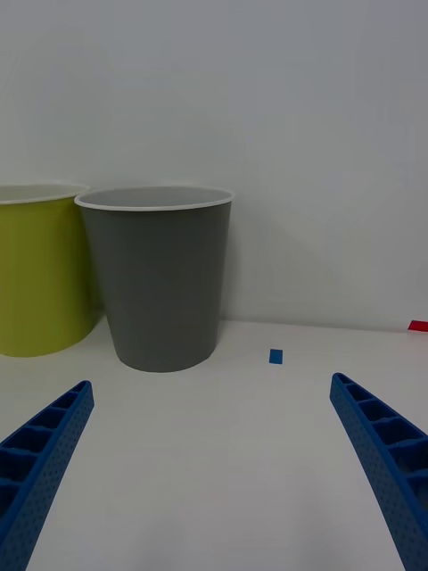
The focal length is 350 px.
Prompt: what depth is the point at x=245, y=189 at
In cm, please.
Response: 53.3 centimetres

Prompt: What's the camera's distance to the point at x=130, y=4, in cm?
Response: 48.1 centimetres

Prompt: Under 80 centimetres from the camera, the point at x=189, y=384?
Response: yes

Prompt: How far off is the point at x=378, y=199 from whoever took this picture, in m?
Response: 0.483 metres

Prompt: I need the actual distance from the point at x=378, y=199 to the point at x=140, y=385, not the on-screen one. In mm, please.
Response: 414 millimetres

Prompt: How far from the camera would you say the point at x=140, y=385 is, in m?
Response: 0.468 metres

